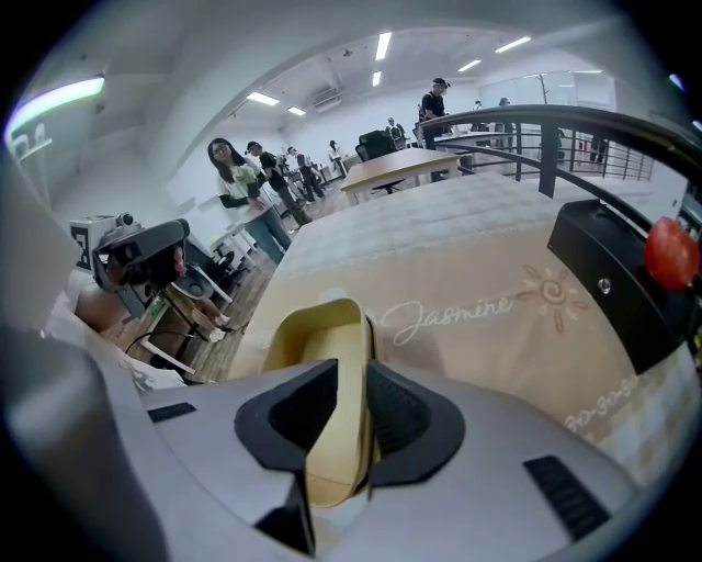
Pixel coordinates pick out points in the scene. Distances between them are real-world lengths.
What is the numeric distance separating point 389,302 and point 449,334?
0.306 ft

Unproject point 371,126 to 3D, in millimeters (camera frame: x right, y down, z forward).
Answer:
(684, -5702, 4847)

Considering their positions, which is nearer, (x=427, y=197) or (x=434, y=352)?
(x=434, y=352)

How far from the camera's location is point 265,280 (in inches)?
89.30

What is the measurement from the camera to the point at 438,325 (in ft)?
0.617

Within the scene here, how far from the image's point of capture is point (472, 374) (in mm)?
134

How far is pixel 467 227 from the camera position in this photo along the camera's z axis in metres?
0.291

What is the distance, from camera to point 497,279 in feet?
0.632

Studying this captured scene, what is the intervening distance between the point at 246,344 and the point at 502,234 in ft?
1.770

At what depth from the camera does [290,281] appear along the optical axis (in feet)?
1.276

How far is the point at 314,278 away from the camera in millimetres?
358

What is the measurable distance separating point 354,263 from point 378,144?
2894 millimetres

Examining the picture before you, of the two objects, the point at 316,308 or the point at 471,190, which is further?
the point at 471,190

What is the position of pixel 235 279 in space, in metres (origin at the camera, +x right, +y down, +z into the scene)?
(-2.236, -0.016, 2.776)

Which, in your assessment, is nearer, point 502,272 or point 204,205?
point 502,272

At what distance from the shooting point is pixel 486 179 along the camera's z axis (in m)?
0.421

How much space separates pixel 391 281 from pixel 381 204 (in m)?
0.361
